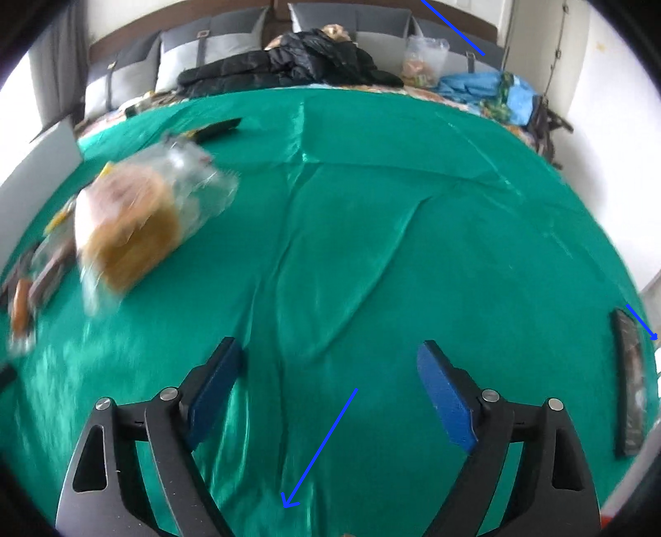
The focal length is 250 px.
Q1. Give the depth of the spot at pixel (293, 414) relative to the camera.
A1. approx. 3.9 inches

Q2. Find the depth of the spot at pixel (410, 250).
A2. approx. 6.2 inches

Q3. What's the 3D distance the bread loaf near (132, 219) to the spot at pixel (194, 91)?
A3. approx. 34.9 inches

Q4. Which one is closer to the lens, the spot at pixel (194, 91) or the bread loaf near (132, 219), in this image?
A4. the bread loaf near (132, 219)

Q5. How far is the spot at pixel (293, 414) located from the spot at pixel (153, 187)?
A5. approx. 5.7 inches

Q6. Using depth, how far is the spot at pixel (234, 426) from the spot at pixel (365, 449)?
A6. approx. 2.3 inches

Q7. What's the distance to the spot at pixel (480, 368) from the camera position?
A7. approx. 4.4 inches

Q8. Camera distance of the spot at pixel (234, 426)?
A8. approx. 3.7 inches

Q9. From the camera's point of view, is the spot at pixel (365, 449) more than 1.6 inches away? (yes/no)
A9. yes

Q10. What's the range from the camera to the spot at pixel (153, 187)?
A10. approx. 4.7 inches

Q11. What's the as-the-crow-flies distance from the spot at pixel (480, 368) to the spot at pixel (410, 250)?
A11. approx. 3.3 inches

